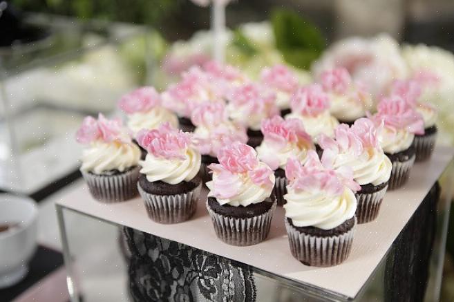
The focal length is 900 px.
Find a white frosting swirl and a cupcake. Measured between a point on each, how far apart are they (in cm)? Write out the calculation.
White frosting swirl: at (319, 208), depth ≈ 60.3 cm
Cupcake: at (320, 211), depth ≈ 60.2 cm
Gap across the image ≈ 0.2 cm
Depth gap = 60.3 − 60.2 = 0.1 cm
Distance = √(gap across the image² + depth gap²) = √(0.2² + 0.1²) = 0.2 cm
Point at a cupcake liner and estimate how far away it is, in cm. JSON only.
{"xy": [319, 247], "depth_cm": 60.5}
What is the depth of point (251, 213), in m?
0.633
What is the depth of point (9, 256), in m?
0.783
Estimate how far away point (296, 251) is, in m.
0.615
